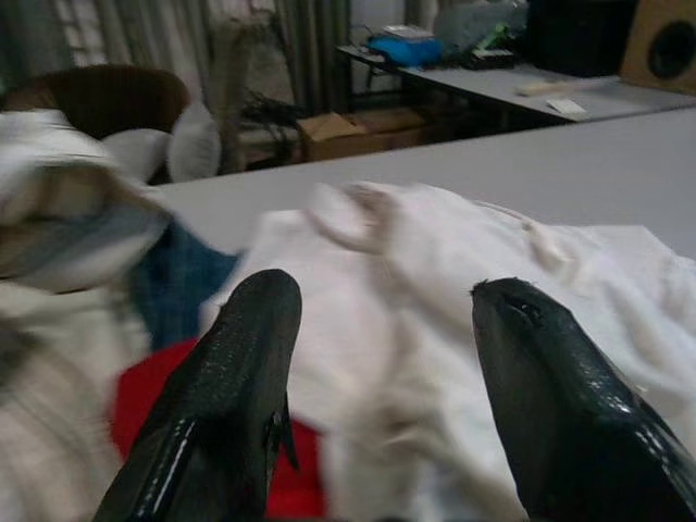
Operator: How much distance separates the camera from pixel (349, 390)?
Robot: 169 millimeters or so.
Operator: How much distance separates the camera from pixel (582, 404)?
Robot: 60 millimeters or so.
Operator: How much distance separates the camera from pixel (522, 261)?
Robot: 232 millimeters or so.
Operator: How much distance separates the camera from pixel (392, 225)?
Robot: 252 millimeters or so.
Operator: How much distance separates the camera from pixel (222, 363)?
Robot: 65 millimeters or so.
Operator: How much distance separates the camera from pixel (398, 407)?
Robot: 161 millimeters or so.
